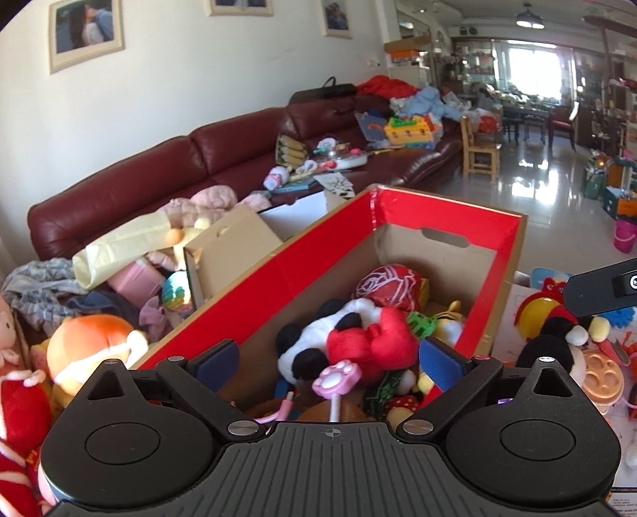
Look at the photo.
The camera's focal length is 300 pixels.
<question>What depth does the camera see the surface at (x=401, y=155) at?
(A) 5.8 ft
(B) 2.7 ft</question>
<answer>A</answer>
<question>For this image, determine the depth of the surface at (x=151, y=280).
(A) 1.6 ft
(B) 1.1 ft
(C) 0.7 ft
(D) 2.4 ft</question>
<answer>D</answer>
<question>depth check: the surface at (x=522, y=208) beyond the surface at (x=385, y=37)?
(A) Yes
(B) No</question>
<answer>B</answer>
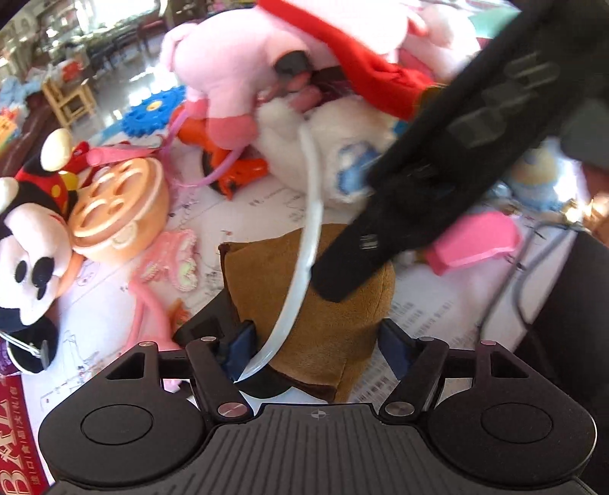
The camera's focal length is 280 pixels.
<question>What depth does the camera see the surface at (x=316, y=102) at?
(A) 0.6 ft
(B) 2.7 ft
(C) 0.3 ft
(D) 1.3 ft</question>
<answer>A</answer>
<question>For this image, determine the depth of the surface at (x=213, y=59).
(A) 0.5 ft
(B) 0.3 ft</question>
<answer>A</answer>
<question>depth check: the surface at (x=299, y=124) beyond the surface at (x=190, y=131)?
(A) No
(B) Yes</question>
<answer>A</answer>
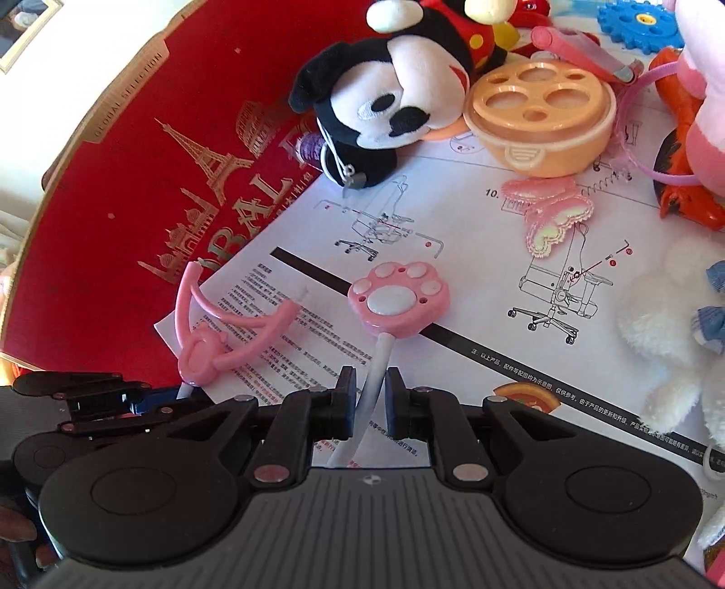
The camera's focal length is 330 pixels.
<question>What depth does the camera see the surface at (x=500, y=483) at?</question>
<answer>0.2 ft</answer>
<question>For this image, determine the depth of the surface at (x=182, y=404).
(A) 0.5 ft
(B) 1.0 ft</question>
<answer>A</answer>
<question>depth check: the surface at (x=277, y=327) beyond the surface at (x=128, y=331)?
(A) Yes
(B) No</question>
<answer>B</answer>
